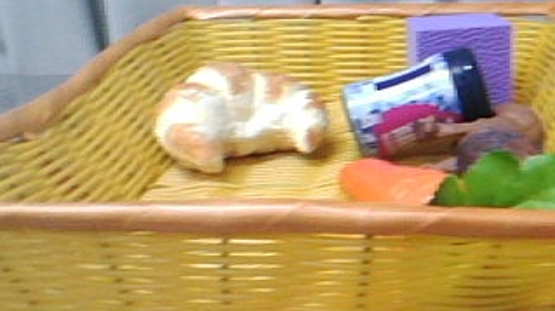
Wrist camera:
How far is the black-capped tube from me, looking through this camera? Measure in cm. Answer: 46.9 centimeters
Quick one: is the croissant under 9 centimeters wide? Answer: yes
Which of the two, the croissant or the yellow basket, is further from the camera? Answer: the croissant
Work out how far the purple block is from the camera's viewpoint. Measure in cm. Answer: 51.7 centimeters
How long does the croissant measure from end to end? Measure in cm. Answer: 9.4 centimeters
